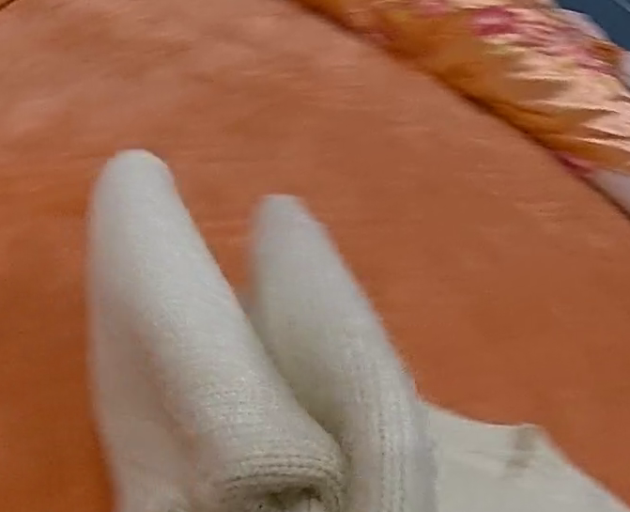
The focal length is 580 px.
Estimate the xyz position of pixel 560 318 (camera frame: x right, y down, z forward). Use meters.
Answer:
(0.240, 0.053, 0.537)

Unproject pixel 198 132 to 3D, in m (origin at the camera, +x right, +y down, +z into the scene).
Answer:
(-0.101, -0.112, 0.504)

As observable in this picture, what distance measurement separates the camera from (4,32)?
0.517 meters

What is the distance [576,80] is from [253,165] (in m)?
0.665

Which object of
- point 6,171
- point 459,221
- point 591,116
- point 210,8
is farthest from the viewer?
point 591,116

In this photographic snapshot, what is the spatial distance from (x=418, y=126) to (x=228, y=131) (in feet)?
0.987

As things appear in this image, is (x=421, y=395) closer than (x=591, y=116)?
Yes

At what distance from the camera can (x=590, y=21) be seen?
5.217 feet

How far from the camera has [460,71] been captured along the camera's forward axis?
3.113 feet

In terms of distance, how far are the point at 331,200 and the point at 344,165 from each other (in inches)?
2.89

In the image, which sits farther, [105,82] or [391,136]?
[391,136]

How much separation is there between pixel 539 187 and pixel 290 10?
0.490 meters

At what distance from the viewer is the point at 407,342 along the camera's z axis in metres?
0.407

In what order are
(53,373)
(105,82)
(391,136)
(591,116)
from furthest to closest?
(591,116)
(391,136)
(105,82)
(53,373)

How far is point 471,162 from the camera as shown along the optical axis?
2.387 ft

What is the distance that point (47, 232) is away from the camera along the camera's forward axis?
0.344 meters

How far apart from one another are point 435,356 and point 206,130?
280 mm

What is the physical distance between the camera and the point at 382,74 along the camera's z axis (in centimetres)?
84.6

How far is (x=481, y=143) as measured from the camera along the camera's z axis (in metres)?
0.804

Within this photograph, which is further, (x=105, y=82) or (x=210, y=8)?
(x=210, y=8)

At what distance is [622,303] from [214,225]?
0.503 meters

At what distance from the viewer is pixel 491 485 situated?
32.3cm

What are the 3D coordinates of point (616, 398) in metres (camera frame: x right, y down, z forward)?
(0.282, 0.120, 0.482)
